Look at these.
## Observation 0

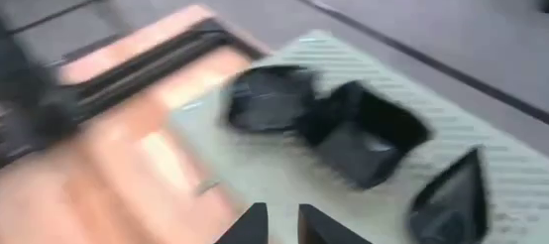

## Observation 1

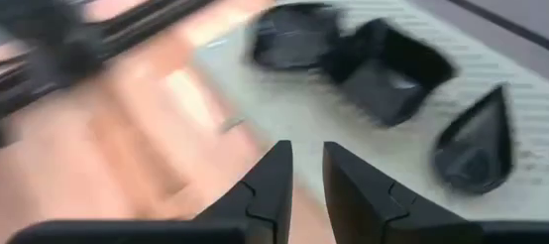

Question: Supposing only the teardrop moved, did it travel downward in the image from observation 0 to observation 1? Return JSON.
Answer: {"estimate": "no"}

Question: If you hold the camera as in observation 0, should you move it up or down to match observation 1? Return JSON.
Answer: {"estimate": "down"}

